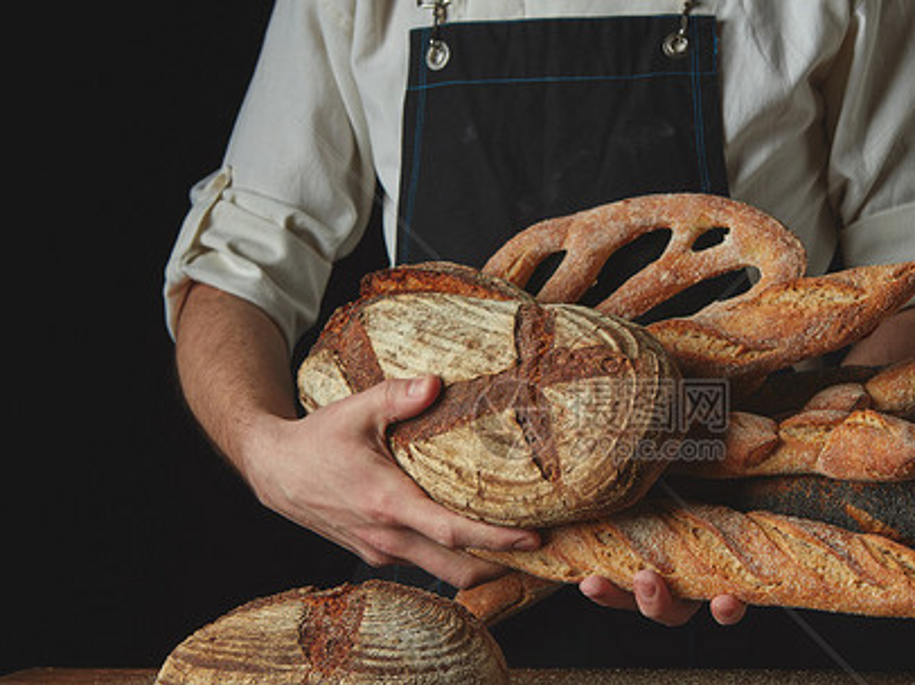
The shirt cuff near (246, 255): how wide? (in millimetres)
Around 135 millimetres.
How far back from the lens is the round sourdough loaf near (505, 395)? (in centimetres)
Around 117.0 centimetres.
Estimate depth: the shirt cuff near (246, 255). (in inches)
Around 60.4 inches.
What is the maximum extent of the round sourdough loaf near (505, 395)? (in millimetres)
Around 222 millimetres.
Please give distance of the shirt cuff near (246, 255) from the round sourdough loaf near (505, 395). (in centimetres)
Around 44.3 centimetres.
